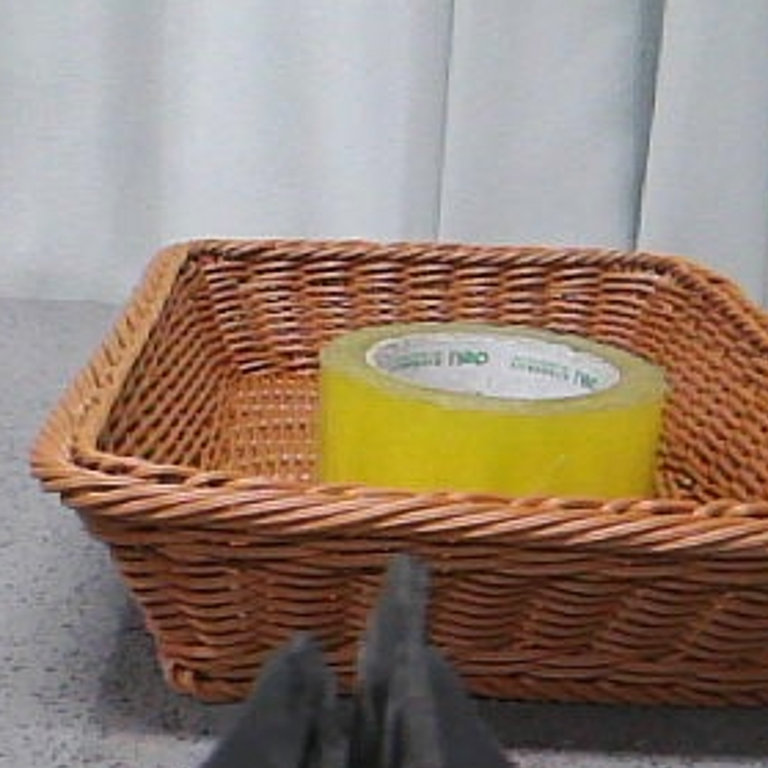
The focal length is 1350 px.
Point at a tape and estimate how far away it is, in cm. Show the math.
Location: (466, 408)
Edges: (320, 399), (661, 418)
Span in the image = √((661 - 320)² + (418 - 399)²) = 342 px
True span ≈ 10.5 cm
Depth = focal length × true span / span in the image = 1350 × 10.5 / 342 = 41.4 cm
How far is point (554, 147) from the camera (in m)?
0.765
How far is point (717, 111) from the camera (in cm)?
75.8
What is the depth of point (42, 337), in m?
0.703
